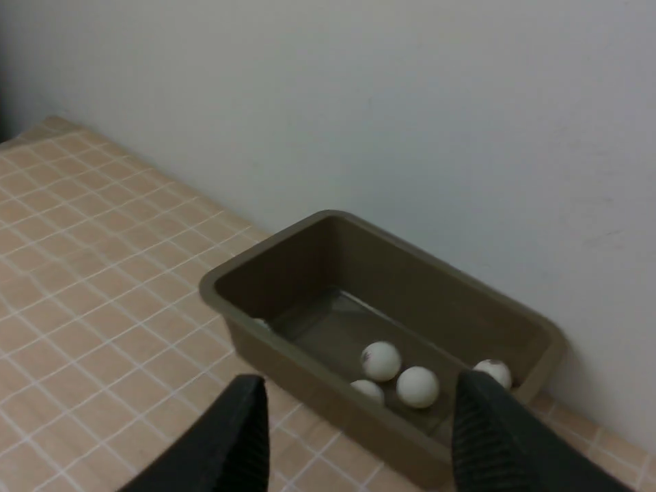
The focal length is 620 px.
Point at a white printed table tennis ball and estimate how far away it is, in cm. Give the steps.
Pixel: (382, 361)
Edges: (375, 342), (387, 380)
Apparent size = sqrt((387 - 375)^2 + (380 - 342)^2) = 40 px
Actual size: about 3.9 cm
Depth = focal length * actual size / apparent size = 620 * 3.9 / 40 = 60.5 cm
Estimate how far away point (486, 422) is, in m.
0.10
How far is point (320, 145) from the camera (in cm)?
70.6
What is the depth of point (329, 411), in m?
0.56
